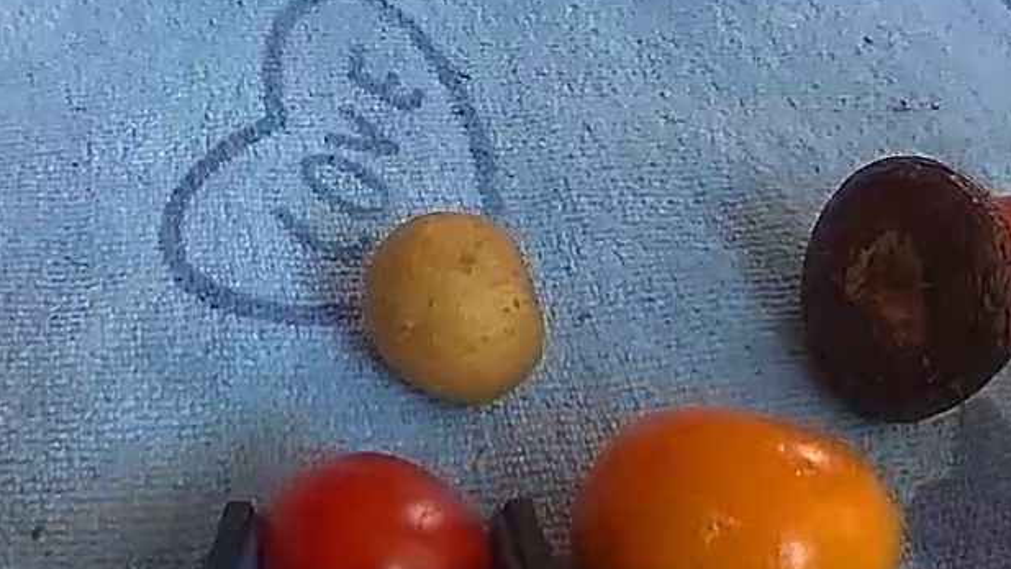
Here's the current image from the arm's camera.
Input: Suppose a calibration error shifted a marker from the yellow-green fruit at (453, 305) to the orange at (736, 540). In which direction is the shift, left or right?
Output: right
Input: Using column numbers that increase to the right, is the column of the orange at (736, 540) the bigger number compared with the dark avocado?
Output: no
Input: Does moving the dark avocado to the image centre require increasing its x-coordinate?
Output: no
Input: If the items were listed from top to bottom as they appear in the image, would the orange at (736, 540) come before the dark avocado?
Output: no
